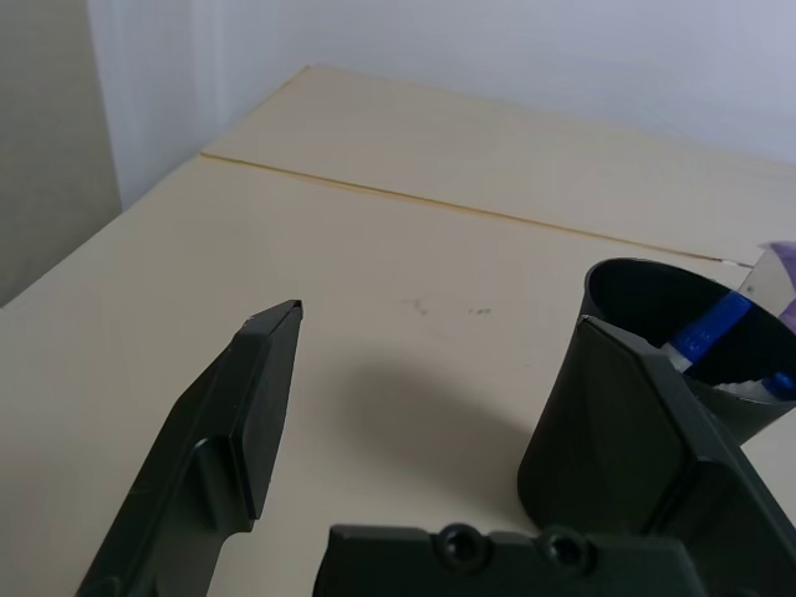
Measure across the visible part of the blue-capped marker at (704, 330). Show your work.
Real size ≈ 3.3 cm
Edges: (681, 354), (740, 295)
Size in pixels = √((740 − 681)² + (354 − 295)²) = 83 px
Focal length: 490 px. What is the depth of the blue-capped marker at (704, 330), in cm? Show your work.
Depth = focal length × real size ÷ size in pixels = 490 × 3.3 ÷ 83 = 19.5 cm
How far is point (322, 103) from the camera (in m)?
0.695
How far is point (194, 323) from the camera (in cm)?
30.6
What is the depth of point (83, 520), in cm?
20.4
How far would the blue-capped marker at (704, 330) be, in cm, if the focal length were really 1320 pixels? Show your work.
Depth = focal length × real size ÷ size in pixels = 1320 × 3.3 ÷ 83 = 52.5 cm
